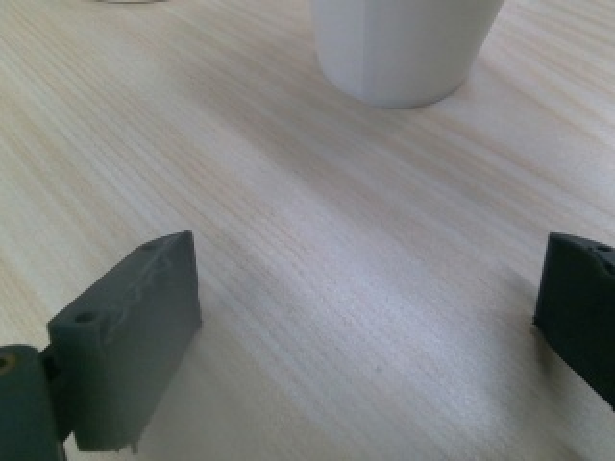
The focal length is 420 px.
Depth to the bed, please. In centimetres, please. bed not found
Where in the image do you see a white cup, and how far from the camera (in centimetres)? column 404, row 48, 12.0cm
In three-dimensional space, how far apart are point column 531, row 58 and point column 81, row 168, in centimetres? 15.7cm
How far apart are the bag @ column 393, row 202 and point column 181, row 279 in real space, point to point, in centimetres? bag not visible
